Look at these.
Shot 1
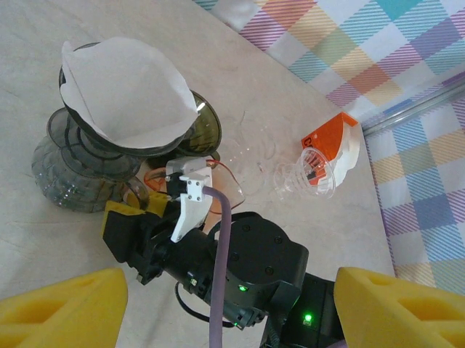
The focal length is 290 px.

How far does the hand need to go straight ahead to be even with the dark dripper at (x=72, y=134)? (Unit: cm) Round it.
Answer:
approx. 19cm
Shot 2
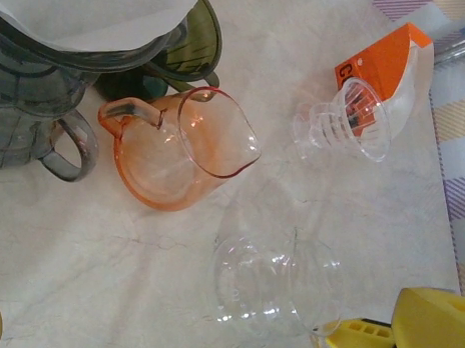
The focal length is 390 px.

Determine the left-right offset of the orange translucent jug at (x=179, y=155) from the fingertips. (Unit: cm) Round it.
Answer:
1cm to the left
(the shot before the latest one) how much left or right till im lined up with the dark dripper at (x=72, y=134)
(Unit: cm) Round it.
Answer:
14cm to the left
